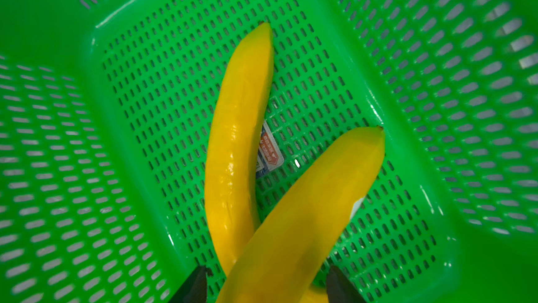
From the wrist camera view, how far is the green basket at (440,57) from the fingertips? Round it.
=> Roughly 14 cm.
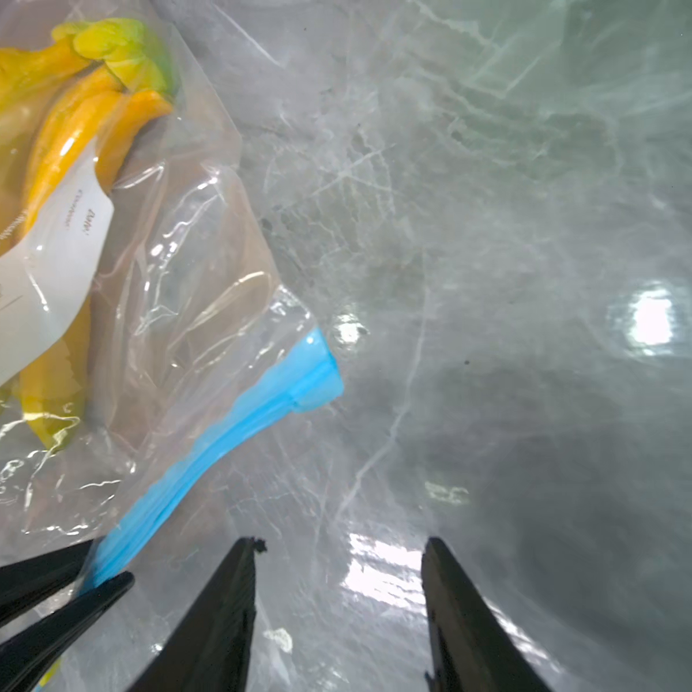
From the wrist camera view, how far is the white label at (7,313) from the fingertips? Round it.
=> Roughly 19 cm.
